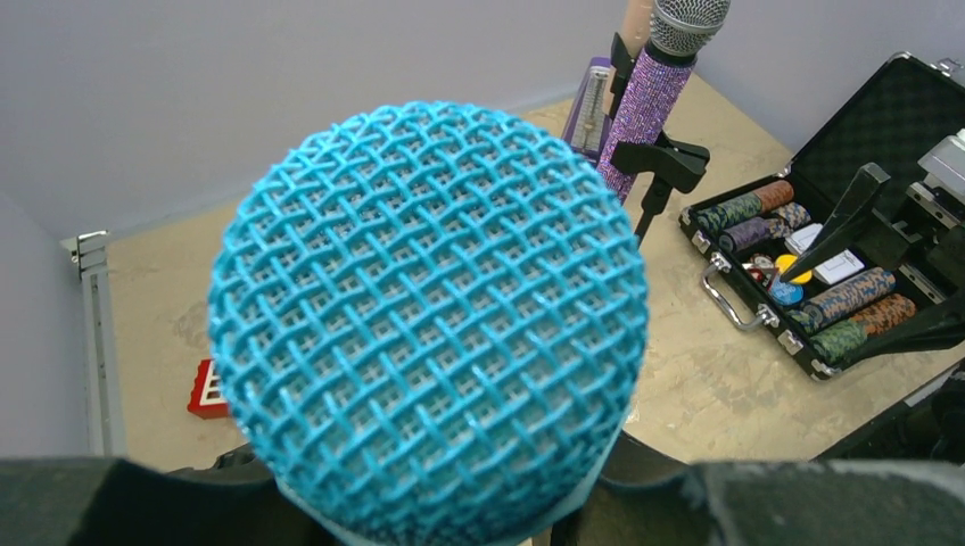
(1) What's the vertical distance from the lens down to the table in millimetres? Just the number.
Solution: 584
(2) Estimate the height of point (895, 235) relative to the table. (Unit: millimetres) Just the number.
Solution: 290
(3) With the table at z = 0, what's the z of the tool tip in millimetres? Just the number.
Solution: 448
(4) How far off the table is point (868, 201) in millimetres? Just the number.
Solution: 304
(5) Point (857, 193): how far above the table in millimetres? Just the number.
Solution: 304
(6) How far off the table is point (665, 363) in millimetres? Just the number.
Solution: 0
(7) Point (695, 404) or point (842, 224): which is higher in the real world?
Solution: point (842, 224)
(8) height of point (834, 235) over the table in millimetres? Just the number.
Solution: 264
